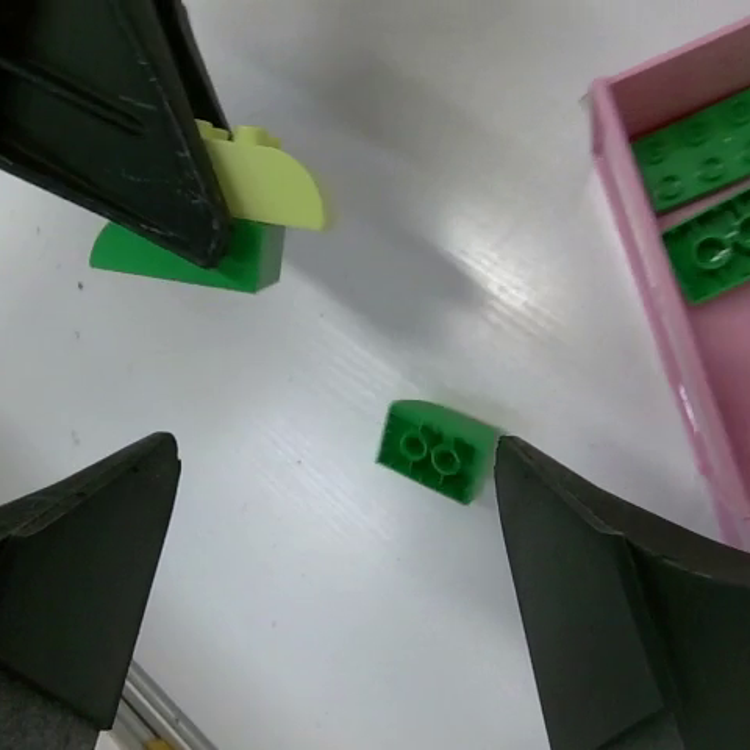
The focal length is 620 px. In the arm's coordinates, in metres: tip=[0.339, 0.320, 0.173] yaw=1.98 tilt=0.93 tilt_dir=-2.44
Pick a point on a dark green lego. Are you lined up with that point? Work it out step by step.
Dark green lego: pixel (435, 446)
Spot straight below the gripper: (456, 415)
Error right in the picture ≈ -0.005 m
Error up in the picture ≈ -0.012 m
Picture right, in the arm's axes = (cos(yaw), sin(yaw)) = (cos(1.98), sin(1.98)) = (-0.398, 0.917)
Picture up, in the arm's axes = (-sin(yaw), cos(yaw)) = (-0.917, -0.398)
Move = error right · picture right + error up · picture up = -0.005 · (-0.398, 0.917) + (-0.012) · (-0.917, -0.398) = (0.013, 0.000) m
Target = tip + move = (0.339, 0.320) + (0.013, 0.000) = (0.352, 0.320) m
Distance to move = √(0.013² + 0.000²) = 0.013 m
Lined up (within 0.02 m)? 0.013 < 0.02, so yes
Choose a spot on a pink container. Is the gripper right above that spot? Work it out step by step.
Pink container: pixel (744, 355)
Spot straight below the gripper: (456, 415)
Error right in the picture ≈ 0.115 m
Error up in the picture ≈ 0.027 m
Picture right, in the arm's axes = (cos(yaw), sin(yaw)) = (cos(1.98), sin(1.98)) = (-0.398, 0.917)
Picture up, in the arm's axes = (-sin(yaw), cos(yaw)) = (-0.917, -0.398)
Move = error right · picture right + error up · picture up = 0.115 · (-0.398, 0.917) + 0.027 · (-0.917, -0.398) = (-0.071, 0.095) m
Target = tip + move = (0.339, 0.320) + (-0.071, 0.095) = (0.268, 0.415) m
Distance to move = √((-0.071)² + 0.095²) = 0.119 m
Lined up (within 0.02 m)? 0.119 ≥ 0.02, so no
